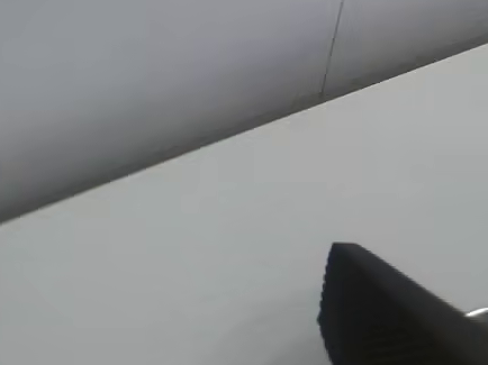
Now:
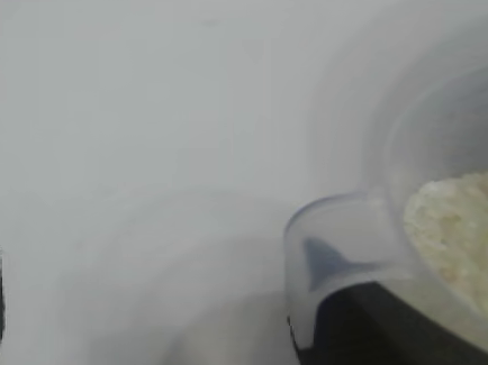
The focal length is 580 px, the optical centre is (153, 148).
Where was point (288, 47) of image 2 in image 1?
[187, 334]
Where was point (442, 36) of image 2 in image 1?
[282, 343]
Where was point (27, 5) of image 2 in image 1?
[7, 247]
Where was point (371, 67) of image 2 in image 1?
out of view
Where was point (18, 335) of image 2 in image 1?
out of view
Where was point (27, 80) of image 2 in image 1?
[8, 336]
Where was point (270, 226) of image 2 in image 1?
out of view
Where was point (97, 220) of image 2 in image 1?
out of view
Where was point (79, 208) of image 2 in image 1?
out of view
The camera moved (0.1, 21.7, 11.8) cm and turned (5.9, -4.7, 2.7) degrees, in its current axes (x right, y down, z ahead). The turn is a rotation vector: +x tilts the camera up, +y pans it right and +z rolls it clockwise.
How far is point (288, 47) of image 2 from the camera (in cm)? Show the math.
In image 1: (187, 334)
Lens distortion: small
Without the rotation = (187, 334) rotated by (-5.9, 4.7, -2.7) degrees = (248, 401)
Parallax in y = 401 − 47 = 354 px
Pixels from centre = 401 − 148 = 253 px
Depth = (focal length × move down − pixels from centre × move ahead) / parallax = (580 × 21.7 − 253 × 11.8) / 354 = (12586 − 2985.4) / 354 = 9600.6 / 354 = 27.1 cm
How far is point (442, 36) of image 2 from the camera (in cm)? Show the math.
In image 1: (282, 343)
Lens distortion: small
Without the rotation = (282, 343) rotated by (-5.9, 4.7, -2.7) degrees = (351, 410)
Parallax in y = 410 − 36 = 374 px
Pixels from centre = 410 − 148 = 262 px
Depth = (focal length × move down − pixels from centre × move ahead) / parallax = (580 × 21.7 − 262 × 11.8) / 374 = (12586 − 3091.6) / 374 = 9494.4 / 374 = 25.4 cm
